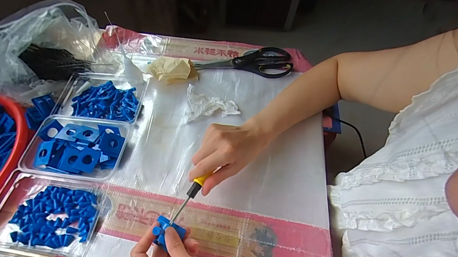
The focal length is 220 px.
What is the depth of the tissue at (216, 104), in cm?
42.9
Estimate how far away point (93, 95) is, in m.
0.446
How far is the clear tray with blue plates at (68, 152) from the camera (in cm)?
39.5
